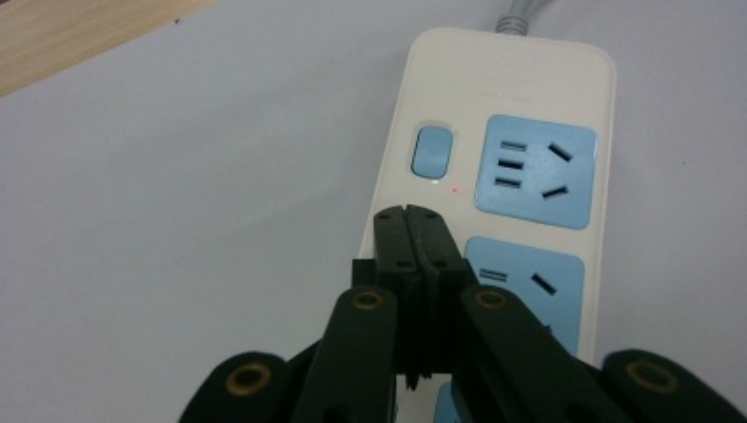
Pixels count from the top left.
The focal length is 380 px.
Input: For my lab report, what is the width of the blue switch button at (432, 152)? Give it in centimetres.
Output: ~1.1 centimetres
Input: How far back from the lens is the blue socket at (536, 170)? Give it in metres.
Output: ~0.119 metres
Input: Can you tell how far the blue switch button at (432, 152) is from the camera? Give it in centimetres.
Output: ~12.5 centimetres
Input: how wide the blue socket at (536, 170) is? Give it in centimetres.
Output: ~3.4 centimetres
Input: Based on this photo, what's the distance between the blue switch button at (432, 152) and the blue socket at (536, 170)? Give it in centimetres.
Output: ~3.3 centimetres
